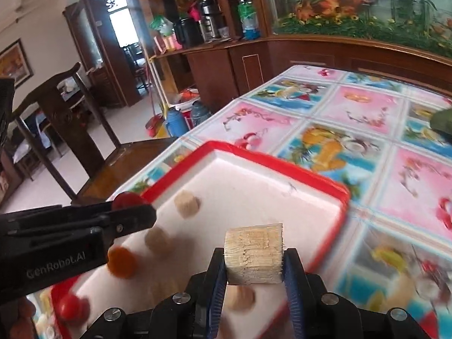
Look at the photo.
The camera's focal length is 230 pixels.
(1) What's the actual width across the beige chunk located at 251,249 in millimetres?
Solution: approx. 29 millimetres
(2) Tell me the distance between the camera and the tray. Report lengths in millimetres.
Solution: approx. 267 millimetres
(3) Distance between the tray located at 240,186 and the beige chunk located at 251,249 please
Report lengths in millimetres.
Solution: approx. 159 millimetres
